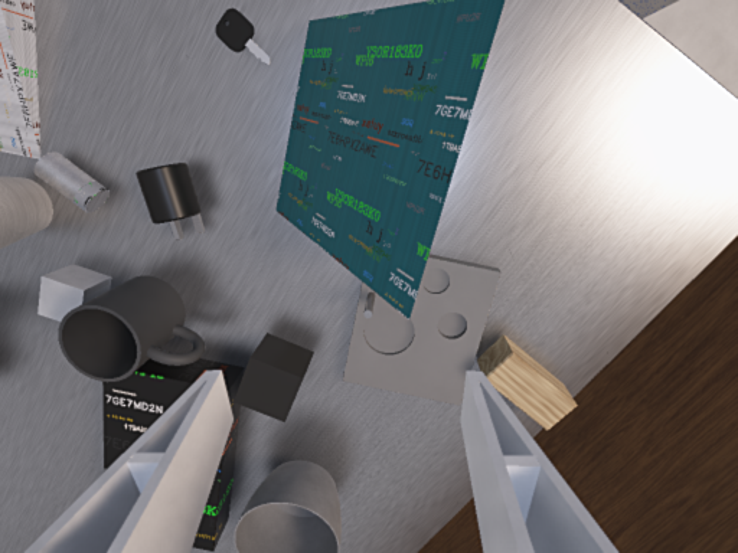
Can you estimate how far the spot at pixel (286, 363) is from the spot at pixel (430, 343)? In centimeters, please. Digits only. 13.0
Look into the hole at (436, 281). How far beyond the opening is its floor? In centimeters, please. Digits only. 0.4
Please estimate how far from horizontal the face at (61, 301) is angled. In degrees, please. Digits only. 0
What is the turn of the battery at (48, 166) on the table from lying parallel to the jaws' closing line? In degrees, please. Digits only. 40
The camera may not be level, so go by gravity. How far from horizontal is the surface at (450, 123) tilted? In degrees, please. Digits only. 55
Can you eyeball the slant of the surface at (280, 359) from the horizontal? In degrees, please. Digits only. 90
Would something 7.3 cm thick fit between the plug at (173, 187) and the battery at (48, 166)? No
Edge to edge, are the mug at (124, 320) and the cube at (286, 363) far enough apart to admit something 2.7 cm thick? Yes
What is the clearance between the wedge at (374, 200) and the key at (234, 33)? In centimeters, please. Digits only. 2.4
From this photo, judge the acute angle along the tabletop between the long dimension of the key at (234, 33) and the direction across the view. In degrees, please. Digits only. 42
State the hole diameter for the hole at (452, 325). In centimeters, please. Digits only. 2.6
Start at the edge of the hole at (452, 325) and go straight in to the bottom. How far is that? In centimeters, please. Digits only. 0.6
